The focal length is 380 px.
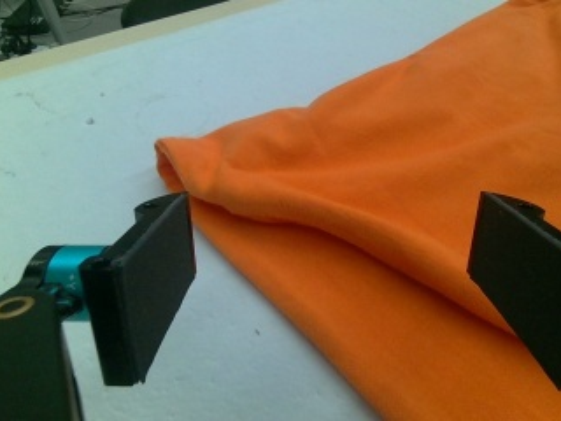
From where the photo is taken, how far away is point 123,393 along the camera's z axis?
14.8 cm

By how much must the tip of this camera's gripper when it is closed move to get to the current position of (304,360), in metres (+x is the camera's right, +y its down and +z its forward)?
(-0.005, 0.054, 0.043)

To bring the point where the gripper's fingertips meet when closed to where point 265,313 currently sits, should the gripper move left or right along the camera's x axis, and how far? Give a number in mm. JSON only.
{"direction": "left", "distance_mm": 21}

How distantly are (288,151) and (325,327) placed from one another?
10.1cm

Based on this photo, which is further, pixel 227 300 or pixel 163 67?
pixel 163 67

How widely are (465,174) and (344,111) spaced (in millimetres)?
83

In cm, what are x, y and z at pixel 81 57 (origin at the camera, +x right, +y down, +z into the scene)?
(-16.6, -12.9, 32.5)

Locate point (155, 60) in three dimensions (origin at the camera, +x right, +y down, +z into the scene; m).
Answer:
(-0.103, -0.124, 0.319)

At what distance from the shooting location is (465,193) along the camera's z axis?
0.675 feet

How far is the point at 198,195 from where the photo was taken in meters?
0.20

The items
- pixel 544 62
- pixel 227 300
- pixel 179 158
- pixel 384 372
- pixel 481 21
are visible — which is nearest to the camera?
pixel 384 372

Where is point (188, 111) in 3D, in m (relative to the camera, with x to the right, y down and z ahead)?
(-0.064, -0.070, 0.271)

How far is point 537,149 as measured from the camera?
222 mm

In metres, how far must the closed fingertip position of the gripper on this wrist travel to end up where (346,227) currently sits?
0.07

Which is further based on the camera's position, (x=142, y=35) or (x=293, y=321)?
(x=142, y=35)

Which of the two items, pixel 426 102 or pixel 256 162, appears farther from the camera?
pixel 426 102

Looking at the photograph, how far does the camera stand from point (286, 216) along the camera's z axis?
0.621 feet

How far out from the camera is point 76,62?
0.32 m

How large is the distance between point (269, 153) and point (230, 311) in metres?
0.09

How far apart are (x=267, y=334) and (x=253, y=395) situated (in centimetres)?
2.5

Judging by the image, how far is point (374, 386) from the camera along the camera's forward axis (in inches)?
5.81

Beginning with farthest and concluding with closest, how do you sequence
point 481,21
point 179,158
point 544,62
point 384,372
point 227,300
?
point 481,21 > point 544,62 > point 179,158 > point 227,300 > point 384,372

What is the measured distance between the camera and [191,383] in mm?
150

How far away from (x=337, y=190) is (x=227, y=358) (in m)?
0.10

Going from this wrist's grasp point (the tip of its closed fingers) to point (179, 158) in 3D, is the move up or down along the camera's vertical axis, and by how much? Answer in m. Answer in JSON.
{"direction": "up", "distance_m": 0.035}

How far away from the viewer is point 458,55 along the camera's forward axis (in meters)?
0.30

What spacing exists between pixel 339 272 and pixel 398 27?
0.979 ft
